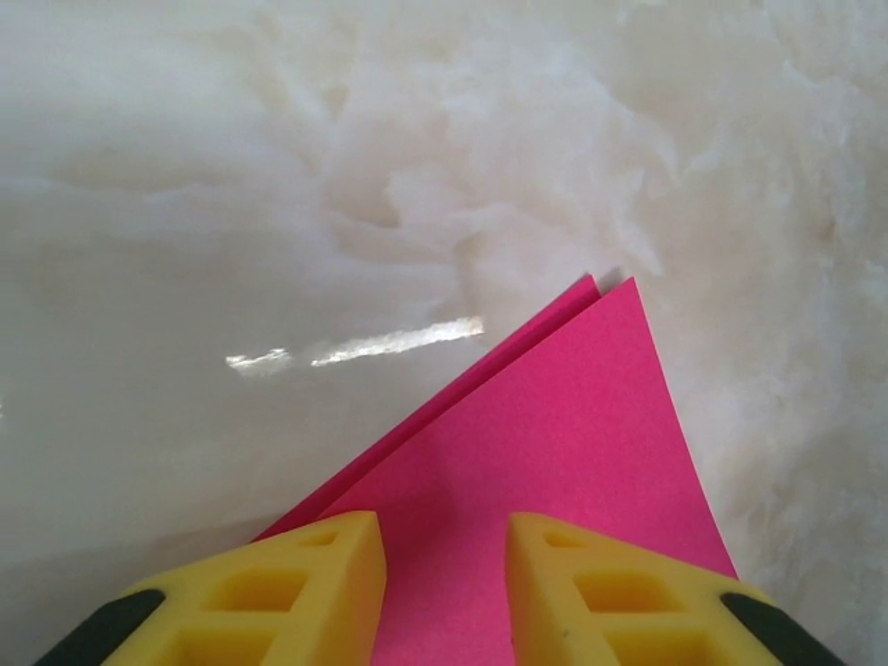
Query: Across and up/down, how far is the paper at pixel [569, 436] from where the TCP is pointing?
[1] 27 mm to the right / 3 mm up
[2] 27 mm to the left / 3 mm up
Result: [1]
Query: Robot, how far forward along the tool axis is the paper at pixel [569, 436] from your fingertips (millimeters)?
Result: 25 mm.
